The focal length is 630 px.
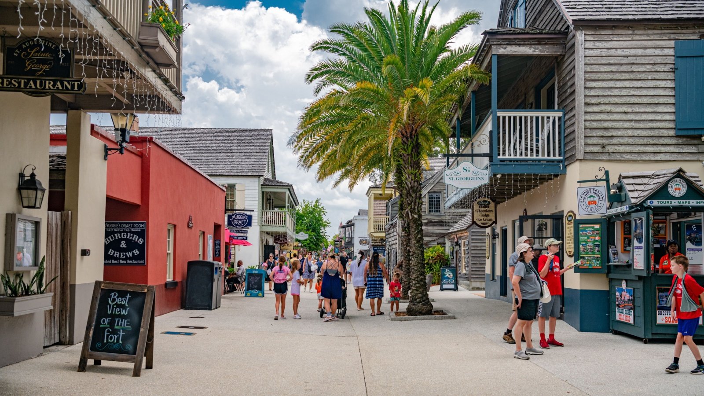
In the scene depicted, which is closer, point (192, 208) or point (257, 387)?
point (257, 387)

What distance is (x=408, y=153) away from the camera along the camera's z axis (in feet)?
50.6

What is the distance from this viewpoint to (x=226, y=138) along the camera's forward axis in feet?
133

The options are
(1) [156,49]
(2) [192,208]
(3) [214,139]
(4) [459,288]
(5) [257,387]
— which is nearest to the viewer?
(5) [257,387]

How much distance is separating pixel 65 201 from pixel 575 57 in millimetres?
9764

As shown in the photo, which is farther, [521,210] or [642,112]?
[521,210]

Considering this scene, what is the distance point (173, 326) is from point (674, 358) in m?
9.13

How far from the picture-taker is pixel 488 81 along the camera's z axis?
14.7 meters

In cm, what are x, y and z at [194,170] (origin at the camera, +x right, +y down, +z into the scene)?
(-461, -81, 1862)

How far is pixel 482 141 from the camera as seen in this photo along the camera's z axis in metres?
15.0

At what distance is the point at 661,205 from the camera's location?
1041cm

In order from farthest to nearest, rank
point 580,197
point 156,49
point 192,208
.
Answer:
point 192,208
point 580,197
point 156,49

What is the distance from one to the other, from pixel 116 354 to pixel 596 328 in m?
8.67

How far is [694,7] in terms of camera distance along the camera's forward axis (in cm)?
1282

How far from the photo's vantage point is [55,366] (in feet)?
26.4

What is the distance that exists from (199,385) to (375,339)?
16.4 ft

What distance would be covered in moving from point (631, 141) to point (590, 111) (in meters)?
0.99

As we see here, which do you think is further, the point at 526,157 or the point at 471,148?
the point at 471,148

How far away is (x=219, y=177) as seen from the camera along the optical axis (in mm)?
37406

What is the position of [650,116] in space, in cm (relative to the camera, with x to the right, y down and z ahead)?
(586, -159, 1245)

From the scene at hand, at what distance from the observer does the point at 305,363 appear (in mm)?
8953

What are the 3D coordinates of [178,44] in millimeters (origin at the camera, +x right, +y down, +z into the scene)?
(-2848, -2523, 10445)

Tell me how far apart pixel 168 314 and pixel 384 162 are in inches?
345
